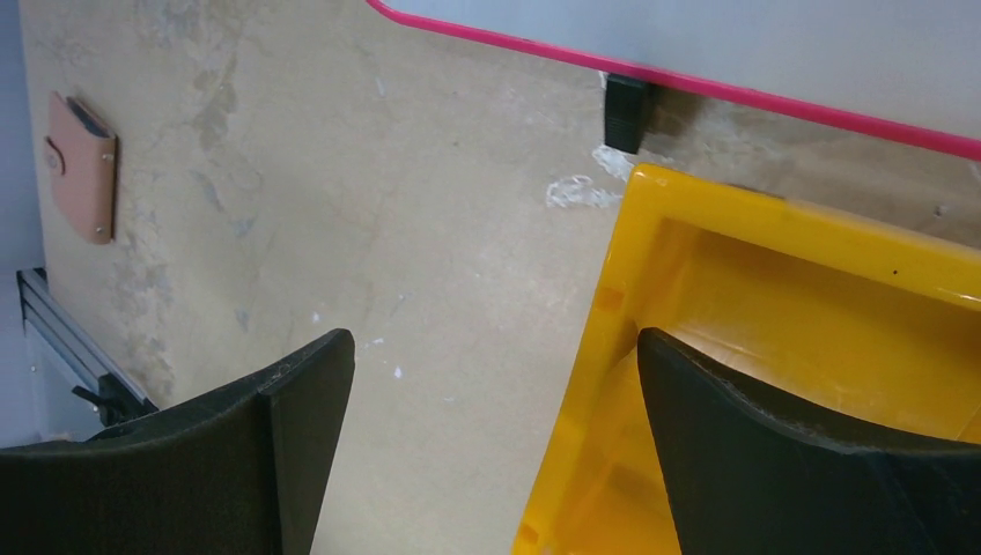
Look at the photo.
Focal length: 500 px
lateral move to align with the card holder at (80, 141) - 33.0 cm to the left
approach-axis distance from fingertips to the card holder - 25.3 cm
